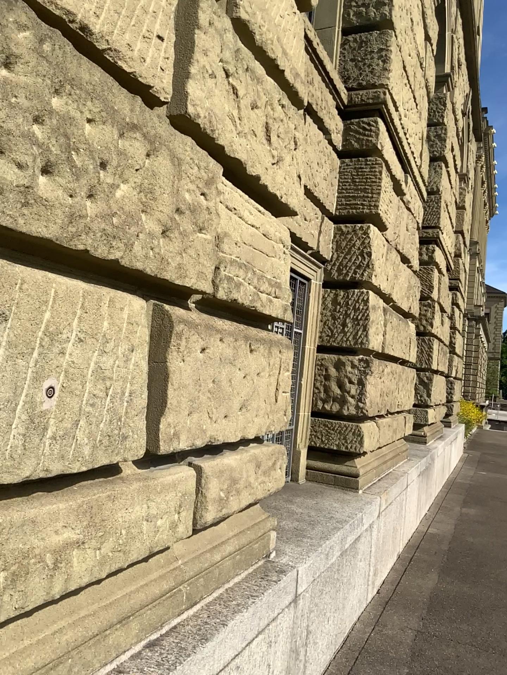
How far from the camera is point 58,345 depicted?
1.24 meters

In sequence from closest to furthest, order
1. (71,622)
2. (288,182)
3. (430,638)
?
(71,622) < (288,182) < (430,638)

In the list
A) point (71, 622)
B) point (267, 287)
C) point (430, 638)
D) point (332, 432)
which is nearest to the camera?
point (71, 622)

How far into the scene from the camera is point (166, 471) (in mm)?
1691

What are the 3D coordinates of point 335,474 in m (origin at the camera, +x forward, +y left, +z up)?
(4.18, -0.61, -1.07)

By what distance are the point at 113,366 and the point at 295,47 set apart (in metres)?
1.93

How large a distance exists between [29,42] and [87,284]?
53cm

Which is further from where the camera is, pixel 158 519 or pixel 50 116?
pixel 158 519

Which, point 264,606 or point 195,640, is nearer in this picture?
point 195,640

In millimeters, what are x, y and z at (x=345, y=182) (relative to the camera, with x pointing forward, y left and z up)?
(4301, -713, 1133)

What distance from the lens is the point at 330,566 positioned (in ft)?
9.66

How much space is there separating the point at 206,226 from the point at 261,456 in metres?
1.04

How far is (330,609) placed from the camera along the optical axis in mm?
2986

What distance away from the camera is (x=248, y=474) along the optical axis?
89.2 inches

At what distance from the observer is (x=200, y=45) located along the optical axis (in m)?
1.77

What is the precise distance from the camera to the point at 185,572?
1.87 meters

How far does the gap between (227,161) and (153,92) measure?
0.48 meters

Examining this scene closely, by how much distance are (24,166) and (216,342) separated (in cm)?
94

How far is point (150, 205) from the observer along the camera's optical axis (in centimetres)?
153

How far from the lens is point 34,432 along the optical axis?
3.87ft

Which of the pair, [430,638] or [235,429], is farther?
[430,638]

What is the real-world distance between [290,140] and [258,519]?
170 centimetres

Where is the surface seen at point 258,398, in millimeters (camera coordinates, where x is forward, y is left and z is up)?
(2273, -25, -275)
